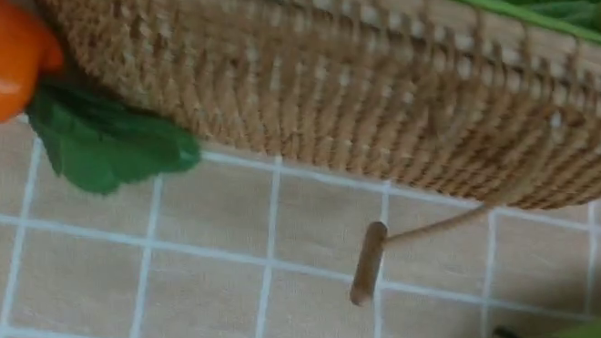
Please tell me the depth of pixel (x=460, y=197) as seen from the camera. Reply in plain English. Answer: Depth: 13.9 inches.
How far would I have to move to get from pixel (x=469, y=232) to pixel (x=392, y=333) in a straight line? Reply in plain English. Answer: Best guess: 2.2 inches.
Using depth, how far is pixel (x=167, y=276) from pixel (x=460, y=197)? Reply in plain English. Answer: Roughly 5.0 inches.
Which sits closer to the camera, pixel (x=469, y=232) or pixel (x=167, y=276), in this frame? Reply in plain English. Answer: Pixel (x=167, y=276), by the look of it.
